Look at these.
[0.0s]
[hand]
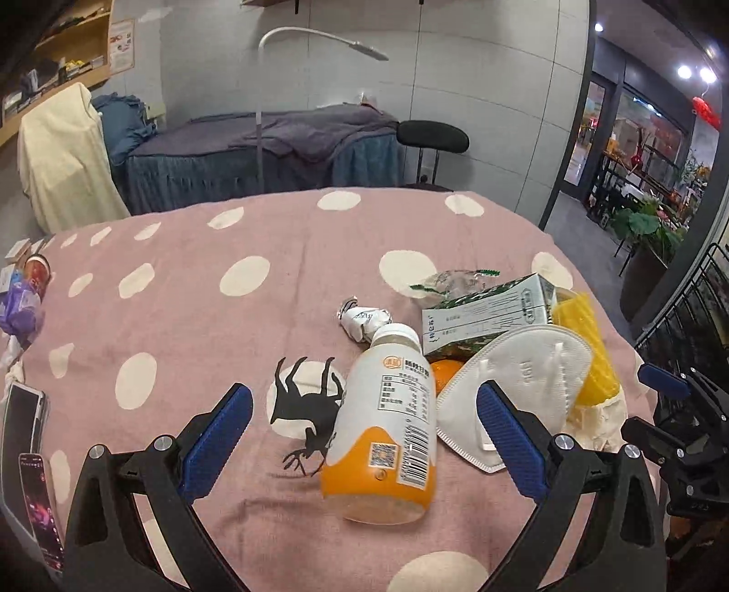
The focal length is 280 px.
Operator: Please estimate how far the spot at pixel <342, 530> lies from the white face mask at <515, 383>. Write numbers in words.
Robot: fifteen centimetres
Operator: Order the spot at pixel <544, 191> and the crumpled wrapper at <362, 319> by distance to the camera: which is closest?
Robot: the crumpled wrapper at <362, 319>
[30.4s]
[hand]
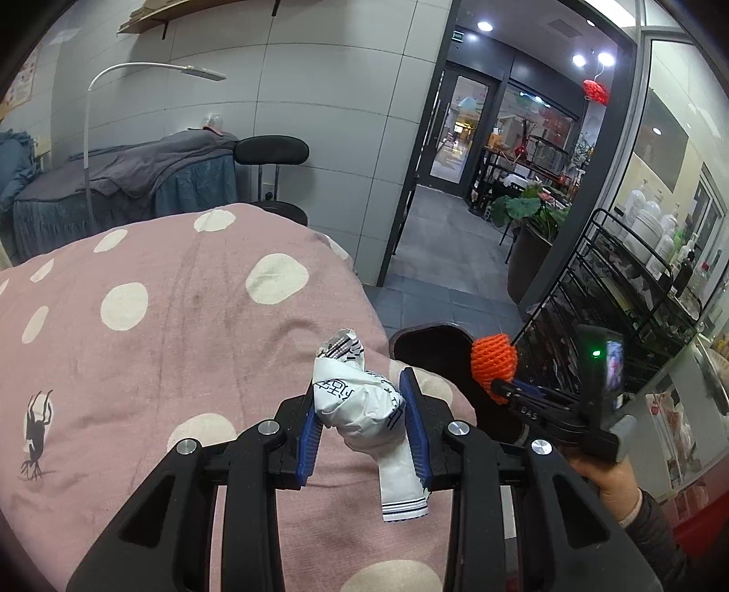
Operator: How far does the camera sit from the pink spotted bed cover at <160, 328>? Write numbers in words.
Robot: twenty-four centimetres
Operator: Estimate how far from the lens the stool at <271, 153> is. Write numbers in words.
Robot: ninety-nine centimetres
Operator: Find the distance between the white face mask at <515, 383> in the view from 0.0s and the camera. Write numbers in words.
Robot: sixteen centimetres
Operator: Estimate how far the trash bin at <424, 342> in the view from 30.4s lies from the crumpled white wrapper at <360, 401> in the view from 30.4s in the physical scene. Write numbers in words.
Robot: forty-nine centimetres
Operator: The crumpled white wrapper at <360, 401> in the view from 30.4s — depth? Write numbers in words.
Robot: nine centimetres
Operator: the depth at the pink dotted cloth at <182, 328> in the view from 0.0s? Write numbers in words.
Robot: twenty-six centimetres
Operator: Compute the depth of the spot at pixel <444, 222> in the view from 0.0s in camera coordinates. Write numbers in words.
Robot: thirty-seven centimetres
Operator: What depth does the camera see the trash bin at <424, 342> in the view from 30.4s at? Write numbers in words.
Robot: fifty-seven centimetres
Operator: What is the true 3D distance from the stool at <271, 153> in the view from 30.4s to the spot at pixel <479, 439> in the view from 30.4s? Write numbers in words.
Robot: one hundred twenty-one centimetres
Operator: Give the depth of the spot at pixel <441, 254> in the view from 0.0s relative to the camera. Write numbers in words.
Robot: thirty-three centimetres
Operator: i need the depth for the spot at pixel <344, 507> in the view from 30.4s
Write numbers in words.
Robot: fourteen centimetres
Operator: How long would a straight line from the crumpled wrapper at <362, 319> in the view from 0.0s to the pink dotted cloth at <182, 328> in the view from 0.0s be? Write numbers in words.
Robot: twenty centimetres
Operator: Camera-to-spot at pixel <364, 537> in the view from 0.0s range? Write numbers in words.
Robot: thirteen centimetres
